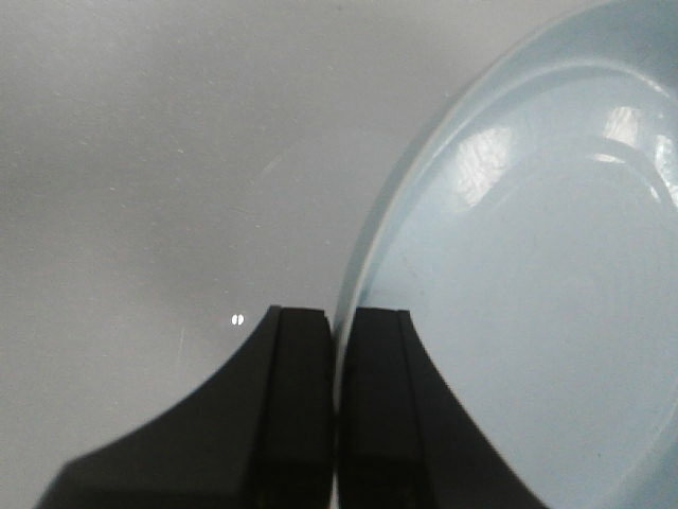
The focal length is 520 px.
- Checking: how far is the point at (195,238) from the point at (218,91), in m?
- 0.063 meters
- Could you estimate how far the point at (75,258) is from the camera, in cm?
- 21.1 centimeters
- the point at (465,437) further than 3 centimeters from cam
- Yep
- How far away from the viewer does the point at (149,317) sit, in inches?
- 8.7 inches
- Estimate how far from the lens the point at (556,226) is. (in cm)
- 14.8 centimeters
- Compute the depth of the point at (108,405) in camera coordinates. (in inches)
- 8.5 inches
